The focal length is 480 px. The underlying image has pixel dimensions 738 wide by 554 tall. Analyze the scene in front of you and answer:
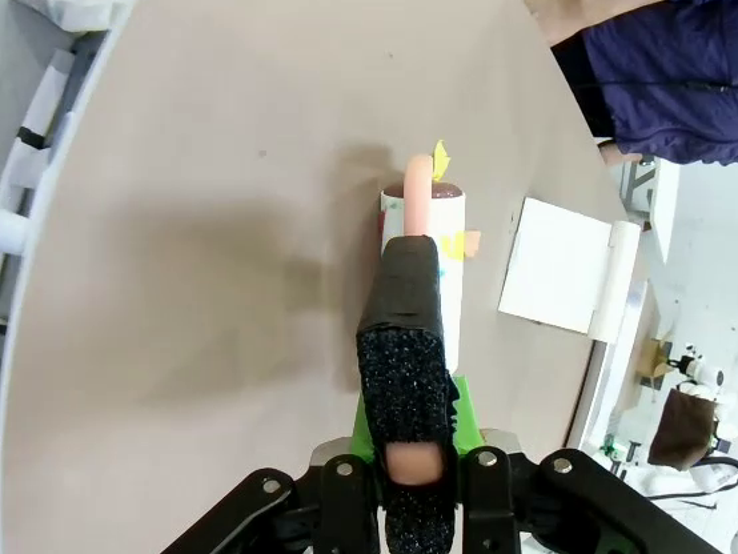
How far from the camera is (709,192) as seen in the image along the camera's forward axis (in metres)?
3.501

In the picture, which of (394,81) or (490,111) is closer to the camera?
(394,81)

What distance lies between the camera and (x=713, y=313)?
3365mm

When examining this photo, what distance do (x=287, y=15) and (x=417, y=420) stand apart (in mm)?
170

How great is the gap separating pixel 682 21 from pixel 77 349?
713 mm

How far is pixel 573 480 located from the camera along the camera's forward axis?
9.2cm

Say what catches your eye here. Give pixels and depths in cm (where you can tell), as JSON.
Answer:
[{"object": "lint roller", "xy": [432, 231]}, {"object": "table", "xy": [225, 209], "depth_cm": 18.3}]

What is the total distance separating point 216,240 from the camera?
0.183 m

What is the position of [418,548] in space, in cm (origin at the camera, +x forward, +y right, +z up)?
(11.2, 1.2, -7.1)

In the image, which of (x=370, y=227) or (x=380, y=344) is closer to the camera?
(x=380, y=344)

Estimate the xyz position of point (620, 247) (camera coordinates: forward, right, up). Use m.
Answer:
(0.373, 0.214, 0.027)

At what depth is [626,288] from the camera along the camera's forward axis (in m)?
0.373

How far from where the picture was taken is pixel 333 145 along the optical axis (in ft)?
0.721

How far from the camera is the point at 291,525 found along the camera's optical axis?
96 millimetres

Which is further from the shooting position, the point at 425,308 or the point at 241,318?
the point at 241,318

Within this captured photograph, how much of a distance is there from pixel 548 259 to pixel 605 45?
0.394 metres

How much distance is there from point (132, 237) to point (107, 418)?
68 mm

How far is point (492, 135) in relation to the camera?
32.9 cm
